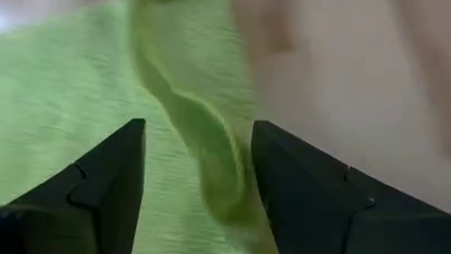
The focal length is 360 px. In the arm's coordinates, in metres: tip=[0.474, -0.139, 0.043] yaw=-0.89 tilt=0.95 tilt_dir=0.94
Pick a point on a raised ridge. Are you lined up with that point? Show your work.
Raised ridge: at (203, 149)
Where the gripper would land if lowered vertically: (237, 177)
Offset right in the picture ≈ -0.014 m
Offset up in the picture ≈ 0.013 m
Picture right, in the arm's axes = (cos(yaw), sin(yaw)) = (cos(-0.89), sin(-0.89)) = (0.629, -0.777)
Picture up, in the arm's axes = (-sin(yaw), cos(yaw)) = (0.777, 0.629)
Move = offset right × picture right + offset up × picture up = -0.014 × (0.629, -0.777) + 0.013 × (0.777, 0.629) = (0.001, 0.019) m
New position = tip + move = (0.474, -0.139) + (0.001, 0.019) = (0.475, -0.120) m
Distance to move = √(0.001² + 0.019²) = 0.019 m
Lined up (within 0.02 m)? 0.019 < 0.02, so yes
